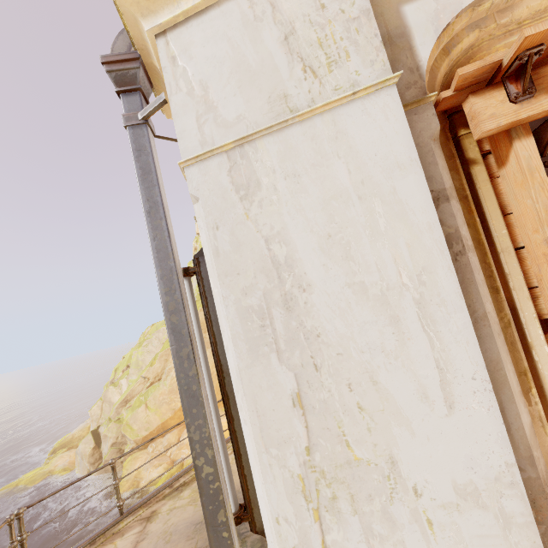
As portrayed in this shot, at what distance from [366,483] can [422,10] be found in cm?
213

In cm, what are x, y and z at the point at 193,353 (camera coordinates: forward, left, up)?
(146, 43, -42)

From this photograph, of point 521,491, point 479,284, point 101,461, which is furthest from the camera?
point 101,461

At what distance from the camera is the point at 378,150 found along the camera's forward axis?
1114 mm

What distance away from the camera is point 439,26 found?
1.30 m

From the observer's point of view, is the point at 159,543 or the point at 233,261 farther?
the point at 159,543

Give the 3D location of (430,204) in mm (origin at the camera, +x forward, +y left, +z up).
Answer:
(1058, -603, 269)

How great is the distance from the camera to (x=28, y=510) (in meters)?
23.2

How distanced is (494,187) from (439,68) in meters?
0.66

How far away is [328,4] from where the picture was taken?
1.19 m

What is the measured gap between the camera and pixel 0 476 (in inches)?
1275

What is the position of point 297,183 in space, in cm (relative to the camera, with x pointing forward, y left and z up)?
(119, -10, 39)

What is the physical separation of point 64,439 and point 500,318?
4747cm

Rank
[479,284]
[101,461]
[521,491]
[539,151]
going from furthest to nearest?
[101,461]
[539,151]
[479,284]
[521,491]

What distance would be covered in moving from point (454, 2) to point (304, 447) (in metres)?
2.12

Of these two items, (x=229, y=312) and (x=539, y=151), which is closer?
(x=229, y=312)

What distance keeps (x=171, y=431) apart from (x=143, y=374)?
5.59 meters

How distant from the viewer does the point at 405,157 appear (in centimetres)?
109

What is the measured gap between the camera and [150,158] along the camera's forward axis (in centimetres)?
158

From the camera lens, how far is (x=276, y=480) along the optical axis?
3.78 feet

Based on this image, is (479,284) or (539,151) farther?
(539,151)

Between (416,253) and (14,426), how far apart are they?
282 ft

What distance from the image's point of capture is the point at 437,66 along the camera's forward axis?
139 cm
